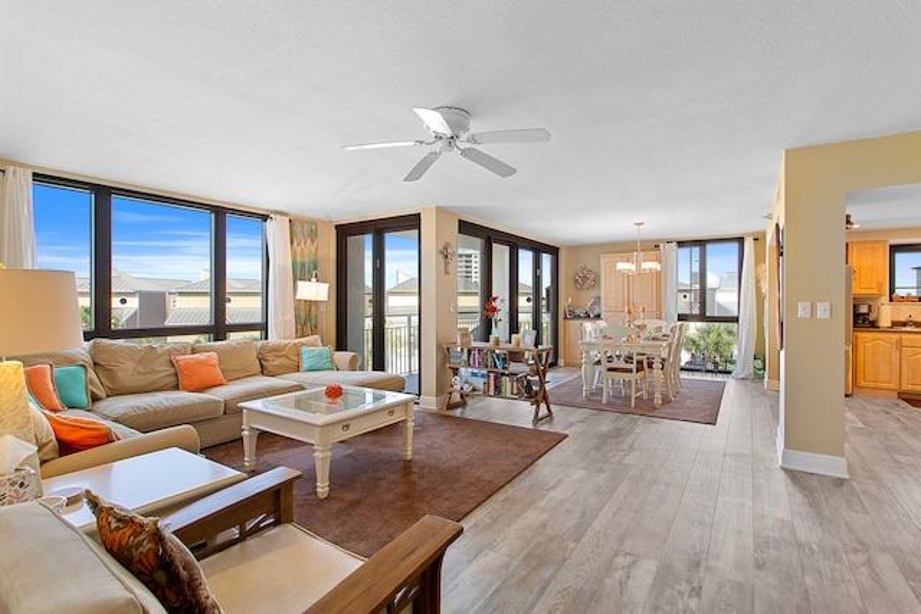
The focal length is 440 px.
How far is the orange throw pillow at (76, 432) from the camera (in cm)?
213.5
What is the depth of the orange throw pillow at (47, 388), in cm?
300.2
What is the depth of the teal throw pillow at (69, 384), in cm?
327.5
